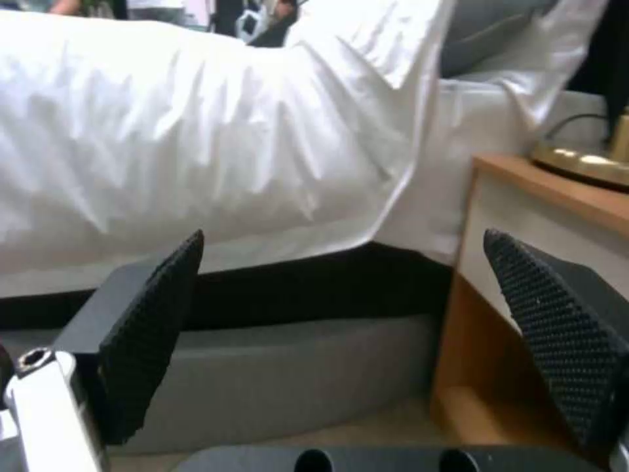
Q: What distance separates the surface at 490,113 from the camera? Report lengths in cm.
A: The camera is 53.7 cm from the surface at 490,113.
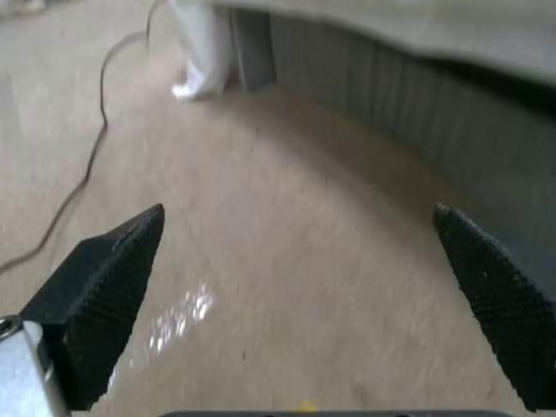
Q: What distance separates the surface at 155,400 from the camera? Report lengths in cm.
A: The camera is 38.1 cm from the surface at 155,400.
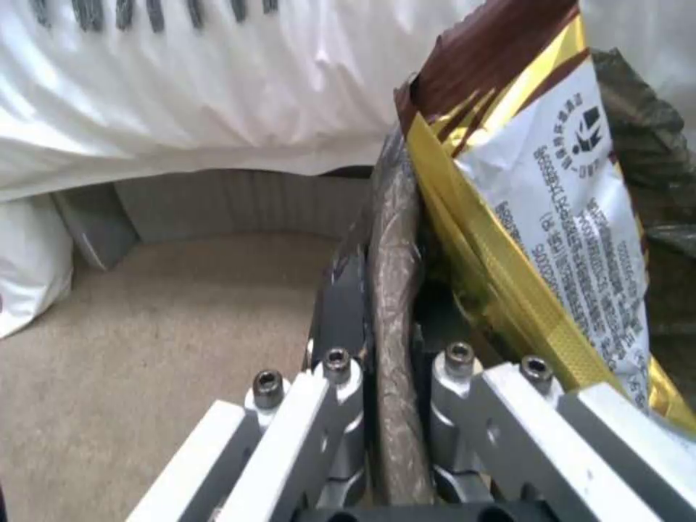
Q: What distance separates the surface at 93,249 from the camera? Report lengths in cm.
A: The camera is 72.6 cm from the surface at 93,249.
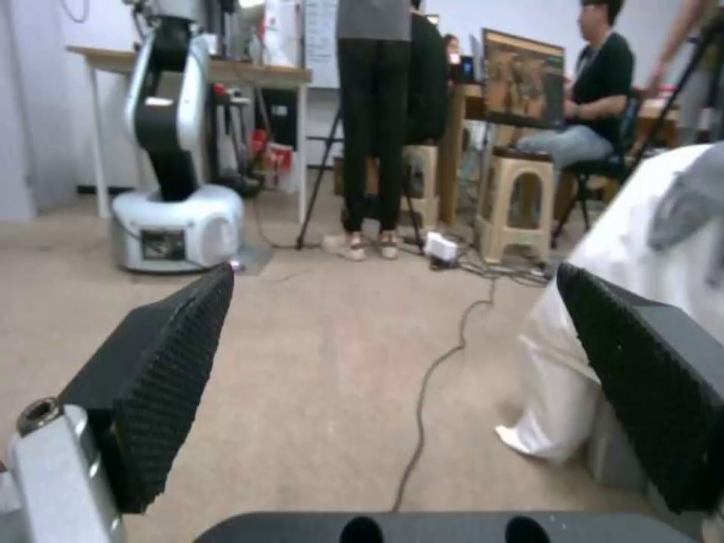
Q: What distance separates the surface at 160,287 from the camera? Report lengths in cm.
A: The camera is 136.3 cm from the surface at 160,287.
